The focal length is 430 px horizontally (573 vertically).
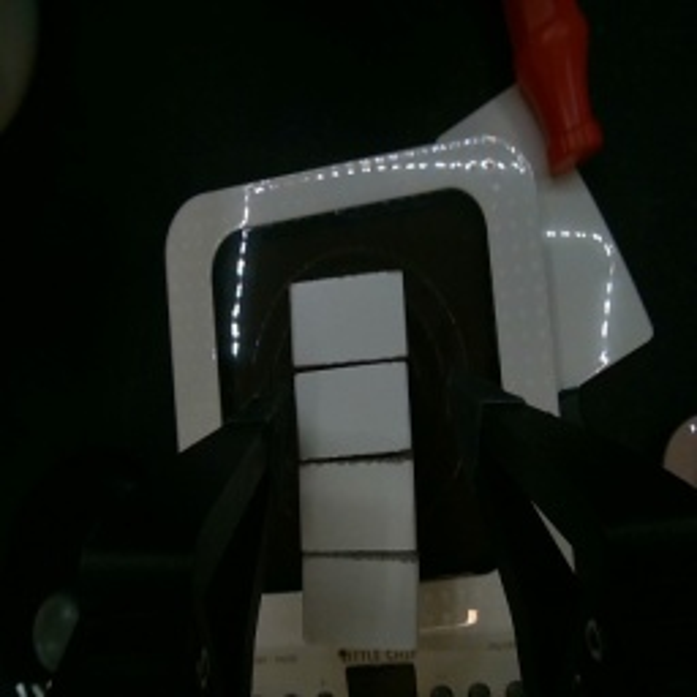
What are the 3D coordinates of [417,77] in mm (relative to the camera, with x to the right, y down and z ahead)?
(33, -100, 212)

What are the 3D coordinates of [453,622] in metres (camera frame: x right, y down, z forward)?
(0.043, 0.086, 0.177)

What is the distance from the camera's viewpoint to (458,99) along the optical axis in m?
0.208

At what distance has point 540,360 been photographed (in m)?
0.176

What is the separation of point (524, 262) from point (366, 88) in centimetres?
10.3

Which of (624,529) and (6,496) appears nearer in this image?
(624,529)

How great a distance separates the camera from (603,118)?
20.8cm

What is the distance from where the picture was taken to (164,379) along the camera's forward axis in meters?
0.224

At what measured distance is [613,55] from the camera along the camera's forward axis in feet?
0.685

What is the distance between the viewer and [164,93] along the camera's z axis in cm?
23.1

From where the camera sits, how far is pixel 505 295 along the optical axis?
0.179 m

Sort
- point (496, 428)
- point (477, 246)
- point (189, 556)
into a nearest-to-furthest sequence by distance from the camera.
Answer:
point (189, 556) < point (496, 428) < point (477, 246)

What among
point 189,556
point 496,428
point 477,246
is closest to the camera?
point 189,556

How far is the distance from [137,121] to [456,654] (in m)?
0.255

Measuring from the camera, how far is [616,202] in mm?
207

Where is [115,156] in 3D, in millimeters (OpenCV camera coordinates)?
(-130, -79, 235)

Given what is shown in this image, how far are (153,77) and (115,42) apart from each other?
0.029 m

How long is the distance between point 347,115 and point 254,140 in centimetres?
4.9

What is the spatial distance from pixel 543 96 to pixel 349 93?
0.300ft

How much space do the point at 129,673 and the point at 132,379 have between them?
184 mm

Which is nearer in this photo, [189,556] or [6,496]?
[189,556]

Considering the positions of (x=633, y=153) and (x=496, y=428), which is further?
(x=633, y=153)

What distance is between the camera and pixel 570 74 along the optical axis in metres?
0.184
